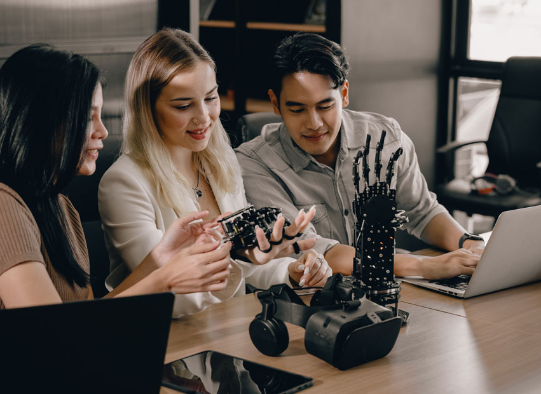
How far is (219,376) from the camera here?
1.38 meters

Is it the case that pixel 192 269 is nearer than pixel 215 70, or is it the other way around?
pixel 192 269

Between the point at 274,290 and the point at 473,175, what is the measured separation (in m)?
3.37

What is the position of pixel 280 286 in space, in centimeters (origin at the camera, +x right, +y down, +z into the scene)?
(2, 17, 154)

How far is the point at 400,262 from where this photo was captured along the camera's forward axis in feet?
6.63

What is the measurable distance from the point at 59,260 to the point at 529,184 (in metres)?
3.01

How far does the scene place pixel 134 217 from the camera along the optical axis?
1.88 m

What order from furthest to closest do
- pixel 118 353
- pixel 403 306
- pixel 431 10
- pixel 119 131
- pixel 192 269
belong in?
1. pixel 431 10
2. pixel 119 131
3. pixel 403 306
4. pixel 192 269
5. pixel 118 353

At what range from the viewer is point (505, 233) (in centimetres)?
175

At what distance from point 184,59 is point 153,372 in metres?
0.95

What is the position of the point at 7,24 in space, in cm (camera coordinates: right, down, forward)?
(-87, -57, 271)

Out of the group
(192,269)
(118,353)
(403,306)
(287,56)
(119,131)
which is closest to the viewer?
(118,353)

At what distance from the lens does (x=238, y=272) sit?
1914 mm

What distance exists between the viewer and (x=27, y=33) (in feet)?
9.08

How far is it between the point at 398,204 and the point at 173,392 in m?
1.32

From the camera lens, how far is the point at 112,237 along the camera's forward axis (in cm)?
191

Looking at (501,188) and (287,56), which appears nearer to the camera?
(287,56)

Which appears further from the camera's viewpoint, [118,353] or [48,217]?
[48,217]

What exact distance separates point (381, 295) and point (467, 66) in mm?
3231

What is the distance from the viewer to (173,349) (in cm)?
152

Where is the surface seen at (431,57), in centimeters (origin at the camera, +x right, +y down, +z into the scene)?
(91, -79, 460)

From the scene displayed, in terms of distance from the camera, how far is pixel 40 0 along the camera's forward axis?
9.16 feet

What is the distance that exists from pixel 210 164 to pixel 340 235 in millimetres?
465
